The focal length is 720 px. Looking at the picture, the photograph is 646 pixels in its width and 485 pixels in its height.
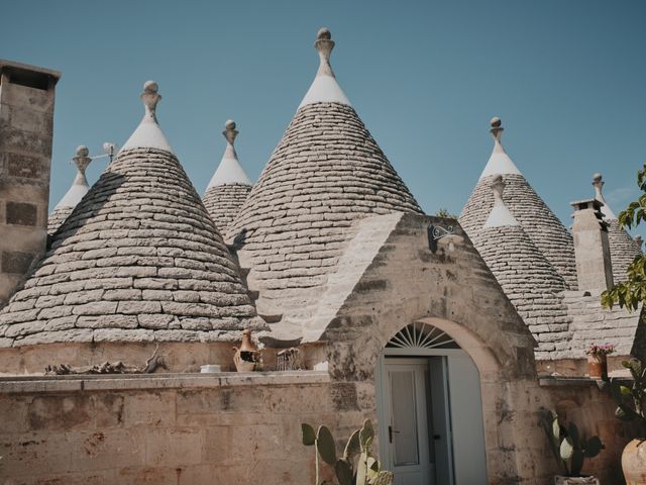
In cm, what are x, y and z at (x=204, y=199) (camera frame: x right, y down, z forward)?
(-285, -103, 1720)

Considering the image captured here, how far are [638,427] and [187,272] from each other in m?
8.12

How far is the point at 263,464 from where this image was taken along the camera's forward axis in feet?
25.5

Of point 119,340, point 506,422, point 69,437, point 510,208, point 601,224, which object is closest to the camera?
point 69,437

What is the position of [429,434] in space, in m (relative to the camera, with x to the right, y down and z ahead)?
(1.59, 2.88, 10.72)

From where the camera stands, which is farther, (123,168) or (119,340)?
(123,168)

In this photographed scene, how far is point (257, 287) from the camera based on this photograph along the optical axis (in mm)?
10500

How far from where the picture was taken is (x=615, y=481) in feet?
37.1

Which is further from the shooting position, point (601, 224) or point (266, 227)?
point (601, 224)

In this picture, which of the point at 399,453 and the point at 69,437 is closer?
the point at 69,437

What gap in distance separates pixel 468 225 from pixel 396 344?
9.14m

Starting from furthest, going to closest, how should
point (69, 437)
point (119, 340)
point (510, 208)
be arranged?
point (510, 208)
point (119, 340)
point (69, 437)

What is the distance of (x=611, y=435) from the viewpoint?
11430 millimetres

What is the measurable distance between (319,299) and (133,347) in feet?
8.56

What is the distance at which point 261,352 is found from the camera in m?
9.00

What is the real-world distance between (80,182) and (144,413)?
1264 centimetres

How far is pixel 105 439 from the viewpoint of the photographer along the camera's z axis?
7047 millimetres

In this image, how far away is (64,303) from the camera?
8.89m

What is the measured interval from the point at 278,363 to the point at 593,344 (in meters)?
7.86

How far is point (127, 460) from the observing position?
23.4ft

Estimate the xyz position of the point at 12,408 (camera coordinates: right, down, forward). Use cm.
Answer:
(-290, 155, 669)

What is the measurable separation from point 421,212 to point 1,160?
6.78 metres

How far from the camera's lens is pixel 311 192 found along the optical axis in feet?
38.0
